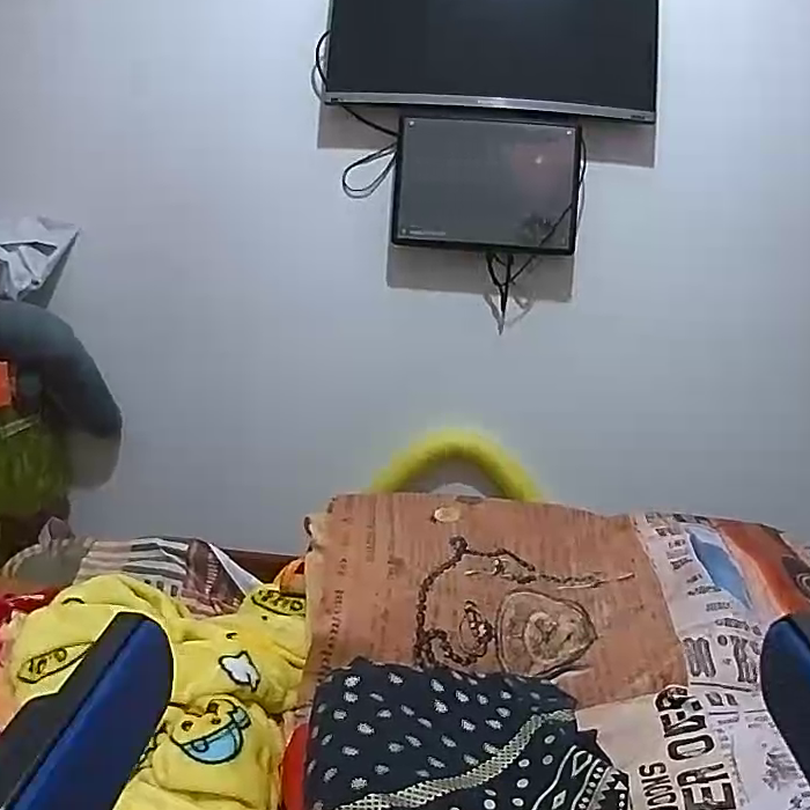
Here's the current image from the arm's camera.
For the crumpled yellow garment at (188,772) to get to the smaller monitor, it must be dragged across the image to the right.
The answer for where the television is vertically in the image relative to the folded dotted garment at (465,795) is up.
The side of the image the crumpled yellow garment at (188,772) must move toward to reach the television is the right.
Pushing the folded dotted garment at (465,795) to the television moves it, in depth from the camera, farther
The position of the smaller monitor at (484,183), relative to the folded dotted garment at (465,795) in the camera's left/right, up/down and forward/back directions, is 4.1 cm right, 74.0 cm up and 103.7 cm forward.
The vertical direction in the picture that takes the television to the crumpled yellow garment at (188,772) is down.
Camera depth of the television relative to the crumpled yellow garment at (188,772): farther.
